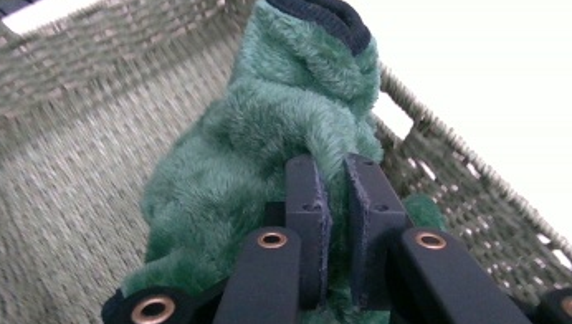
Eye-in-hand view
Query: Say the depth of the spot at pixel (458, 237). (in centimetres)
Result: Approx. 24.0cm
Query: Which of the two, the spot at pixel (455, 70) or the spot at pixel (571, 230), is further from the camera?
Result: The spot at pixel (455, 70)
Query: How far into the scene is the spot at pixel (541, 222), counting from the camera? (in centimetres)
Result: Approx. 16.7cm
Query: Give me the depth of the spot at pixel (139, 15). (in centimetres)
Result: Approx. 31.3cm
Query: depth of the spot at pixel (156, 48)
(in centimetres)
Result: Approx. 34.8cm
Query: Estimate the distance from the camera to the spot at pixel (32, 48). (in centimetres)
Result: Approx. 28.3cm
